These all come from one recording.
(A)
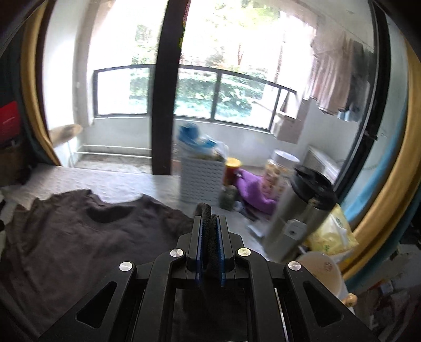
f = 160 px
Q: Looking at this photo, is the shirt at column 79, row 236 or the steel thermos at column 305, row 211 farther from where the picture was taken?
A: The shirt
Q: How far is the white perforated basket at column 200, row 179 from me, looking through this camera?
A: 0.335 m
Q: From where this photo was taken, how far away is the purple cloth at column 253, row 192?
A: 0.332 m
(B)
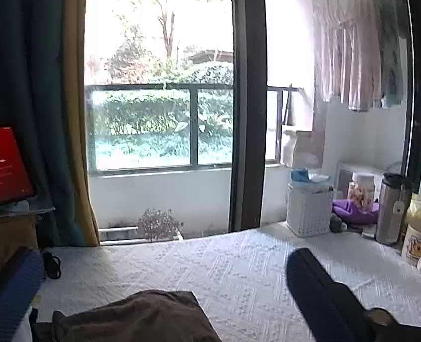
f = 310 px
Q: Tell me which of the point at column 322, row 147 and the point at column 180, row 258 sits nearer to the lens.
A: The point at column 180, row 258
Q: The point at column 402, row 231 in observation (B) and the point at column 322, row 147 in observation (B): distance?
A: 1.831 m
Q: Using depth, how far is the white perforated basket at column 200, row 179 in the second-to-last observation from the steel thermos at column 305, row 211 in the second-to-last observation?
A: 0.215 m
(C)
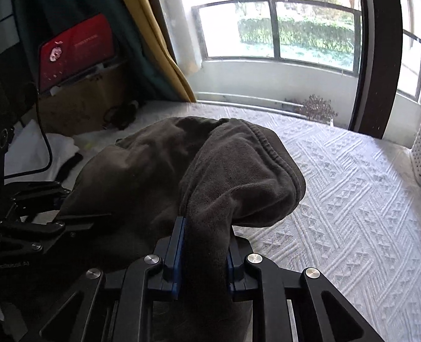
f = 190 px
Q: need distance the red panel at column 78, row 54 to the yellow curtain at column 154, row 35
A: 0.205 m
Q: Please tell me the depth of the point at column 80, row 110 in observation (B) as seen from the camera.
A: 0.526 m
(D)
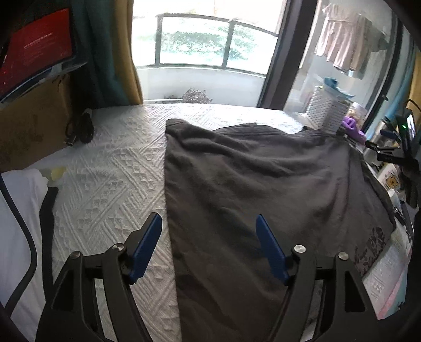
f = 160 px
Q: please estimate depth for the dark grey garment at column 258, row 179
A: 0.225 m
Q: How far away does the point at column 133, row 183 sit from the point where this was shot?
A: 0.192 m
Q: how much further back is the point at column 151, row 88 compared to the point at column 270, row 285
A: 1.360 m
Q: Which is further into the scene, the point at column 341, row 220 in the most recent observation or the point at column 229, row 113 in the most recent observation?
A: The point at column 229, row 113 in the most recent observation
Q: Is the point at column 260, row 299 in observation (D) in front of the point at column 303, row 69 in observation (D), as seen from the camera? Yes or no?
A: Yes
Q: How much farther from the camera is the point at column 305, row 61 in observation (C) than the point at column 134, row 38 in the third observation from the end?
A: 0.658 m
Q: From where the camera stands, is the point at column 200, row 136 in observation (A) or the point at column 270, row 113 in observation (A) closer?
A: The point at column 200, row 136 in observation (A)
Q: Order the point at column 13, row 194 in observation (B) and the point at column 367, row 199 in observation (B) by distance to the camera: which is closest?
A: The point at column 13, row 194 in observation (B)
